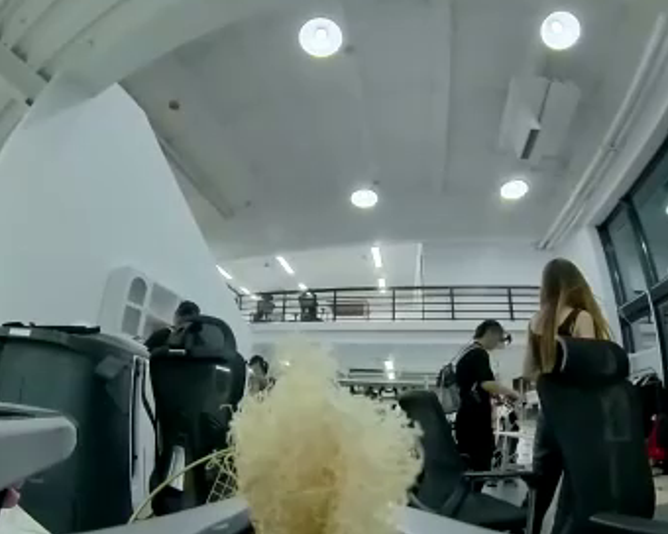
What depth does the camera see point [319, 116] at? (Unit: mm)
4985 mm.
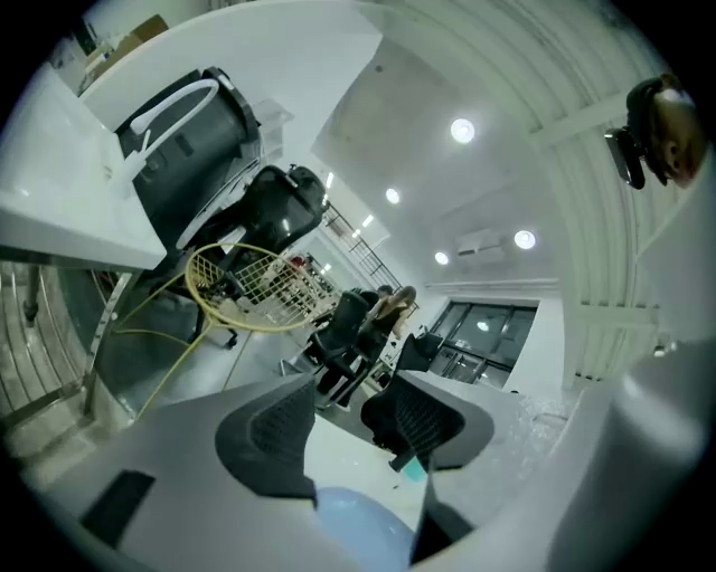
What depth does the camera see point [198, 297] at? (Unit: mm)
373 mm.
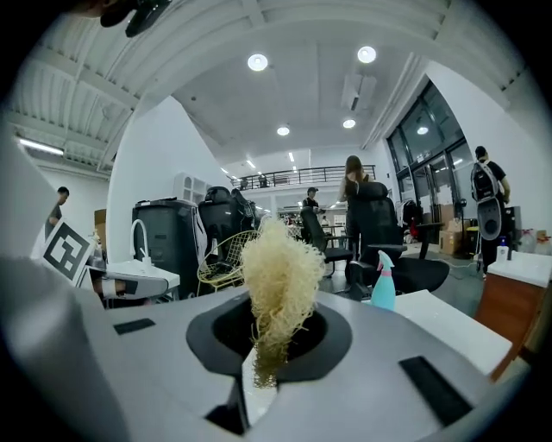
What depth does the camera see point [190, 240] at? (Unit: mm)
1189 mm.
